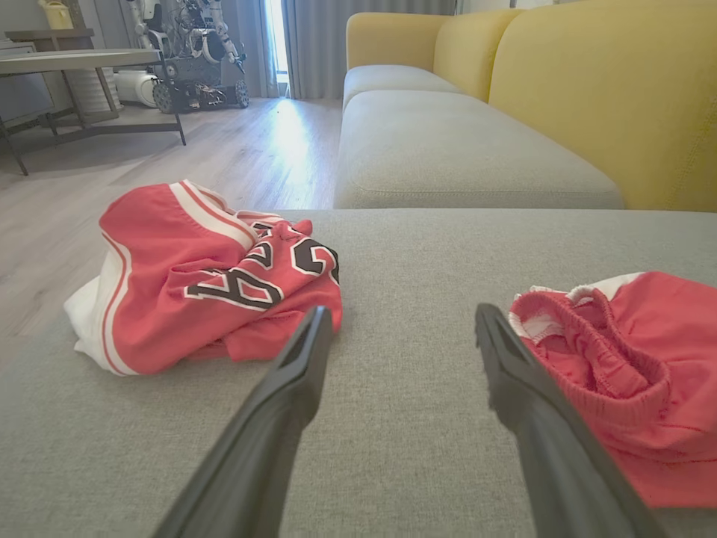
(1) camera to the folded garment located at (671, 380) distance pls
Solution: 6.9 inches.
(2) camera to the jersey located at (199, 277) distance pls
Solution: 9.6 inches.
(3) camera to the point at (134, 227) distance pls
Solution: 11.0 inches.
(4) camera to the point at (697, 93) distance pls
Solution: 21.4 inches.
